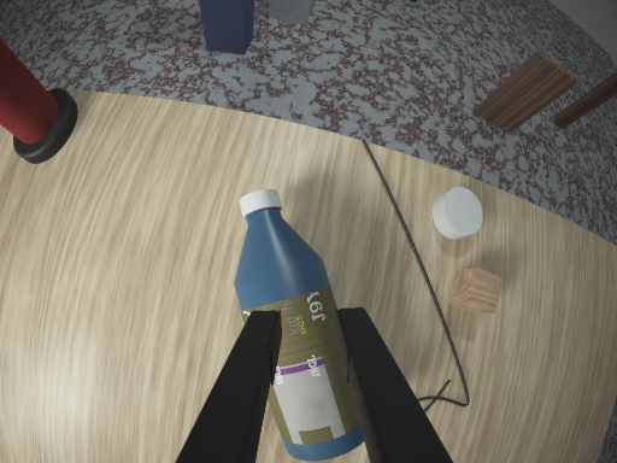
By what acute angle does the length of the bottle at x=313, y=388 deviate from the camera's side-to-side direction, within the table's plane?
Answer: approximately 74 degrees
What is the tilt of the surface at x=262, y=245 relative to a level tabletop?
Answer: approximately 33 degrees
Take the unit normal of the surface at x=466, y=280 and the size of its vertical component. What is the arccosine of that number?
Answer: approximately 90 degrees
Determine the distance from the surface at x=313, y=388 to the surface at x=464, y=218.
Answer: approximately 20.1 cm
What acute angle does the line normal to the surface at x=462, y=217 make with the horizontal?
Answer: approximately 90 degrees
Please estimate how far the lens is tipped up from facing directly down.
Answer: approximately 14 degrees
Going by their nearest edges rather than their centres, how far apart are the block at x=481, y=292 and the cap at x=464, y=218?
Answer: approximately 3.1 cm
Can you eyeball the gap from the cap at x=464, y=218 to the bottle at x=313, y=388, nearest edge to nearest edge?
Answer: approximately 12.6 cm
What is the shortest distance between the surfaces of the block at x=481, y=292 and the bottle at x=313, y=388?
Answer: approximately 11.3 cm
